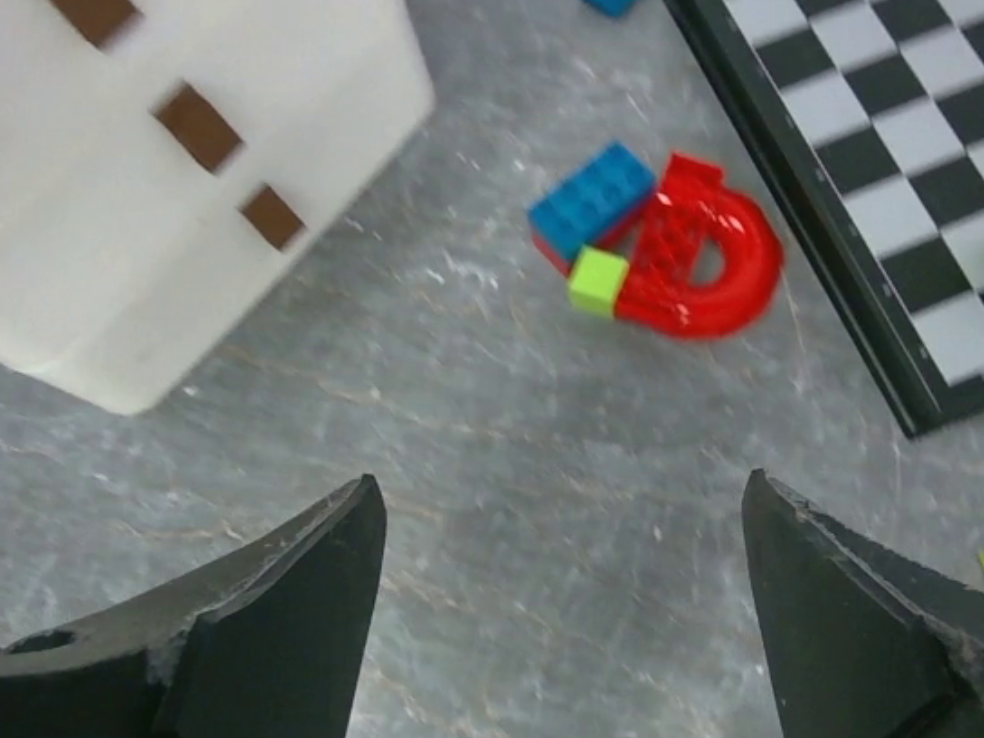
[request] would 5.3 inches of forward travel leave the gripper short of the checkerboard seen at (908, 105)
(Y/N)
[reply] Y.
[request] Should the TCP slide left or right to align with the checkerboard? Use a full sentence.
[reply] The checkerboard lies to the gripper's right.
